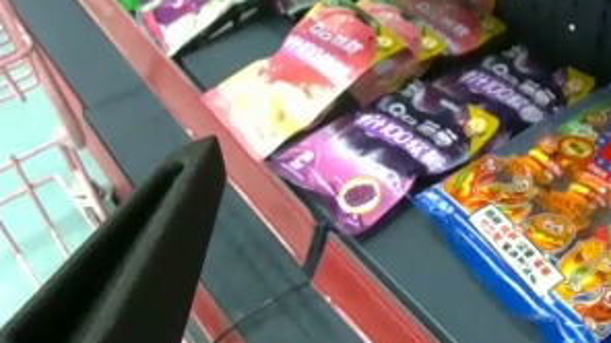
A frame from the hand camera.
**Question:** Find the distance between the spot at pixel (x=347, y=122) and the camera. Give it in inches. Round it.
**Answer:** 22 inches.

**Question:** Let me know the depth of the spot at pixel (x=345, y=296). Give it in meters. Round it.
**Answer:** 0.48 meters.

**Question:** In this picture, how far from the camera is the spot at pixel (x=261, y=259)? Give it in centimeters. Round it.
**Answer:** 102 centimeters.

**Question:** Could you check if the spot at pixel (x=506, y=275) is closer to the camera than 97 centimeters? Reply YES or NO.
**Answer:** YES.

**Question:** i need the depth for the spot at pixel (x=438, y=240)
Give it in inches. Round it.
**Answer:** 18 inches.

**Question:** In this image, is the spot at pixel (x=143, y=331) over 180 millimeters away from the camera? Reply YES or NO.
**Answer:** NO.

